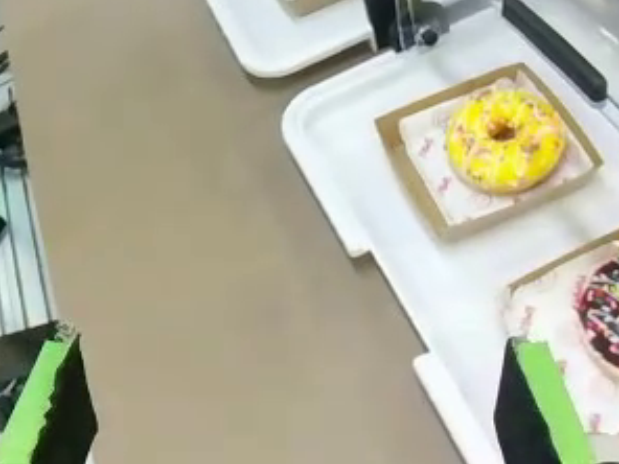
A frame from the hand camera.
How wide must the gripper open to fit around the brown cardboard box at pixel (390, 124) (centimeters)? approximately 14.7 centimeters
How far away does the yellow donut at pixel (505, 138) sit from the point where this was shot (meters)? approximately 0.585 meters
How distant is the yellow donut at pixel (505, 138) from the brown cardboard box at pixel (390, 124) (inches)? approximately 3.8 inches
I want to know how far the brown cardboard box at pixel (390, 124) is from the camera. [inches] approximately 24.6 inches
